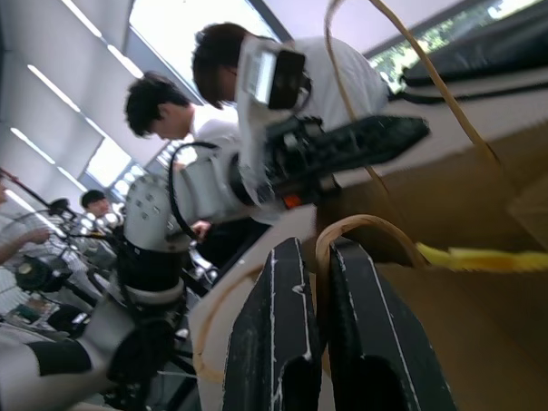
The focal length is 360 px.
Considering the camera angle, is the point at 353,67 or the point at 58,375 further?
the point at 353,67

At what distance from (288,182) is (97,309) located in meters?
0.235

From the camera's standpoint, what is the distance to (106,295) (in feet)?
1.123

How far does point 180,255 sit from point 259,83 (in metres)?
0.183

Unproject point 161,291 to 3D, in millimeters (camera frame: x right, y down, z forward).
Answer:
(-108, 82, 338)

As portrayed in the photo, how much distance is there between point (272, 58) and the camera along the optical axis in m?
0.223

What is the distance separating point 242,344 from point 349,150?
0.177 meters

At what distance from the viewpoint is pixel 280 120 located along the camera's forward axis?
0.849 feet

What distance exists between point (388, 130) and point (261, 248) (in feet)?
1.252

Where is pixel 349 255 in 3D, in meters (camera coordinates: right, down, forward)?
(0.017, 0.012, 0.082)

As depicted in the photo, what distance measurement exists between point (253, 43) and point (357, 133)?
0.306ft

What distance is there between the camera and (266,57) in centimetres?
22.8

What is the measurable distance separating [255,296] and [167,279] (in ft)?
0.946

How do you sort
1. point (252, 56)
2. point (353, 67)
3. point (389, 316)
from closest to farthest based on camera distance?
1. point (389, 316)
2. point (252, 56)
3. point (353, 67)

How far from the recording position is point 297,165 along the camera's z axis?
0.783ft

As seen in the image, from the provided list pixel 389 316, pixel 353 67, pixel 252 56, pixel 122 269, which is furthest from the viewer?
pixel 353 67

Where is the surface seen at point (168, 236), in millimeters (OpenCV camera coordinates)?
(-96, 28, 325)

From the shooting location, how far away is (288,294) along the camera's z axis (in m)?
0.068

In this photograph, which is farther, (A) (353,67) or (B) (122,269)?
(A) (353,67)

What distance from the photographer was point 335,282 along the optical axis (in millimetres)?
77

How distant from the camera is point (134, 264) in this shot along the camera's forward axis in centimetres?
32.6

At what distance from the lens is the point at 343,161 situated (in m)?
0.223
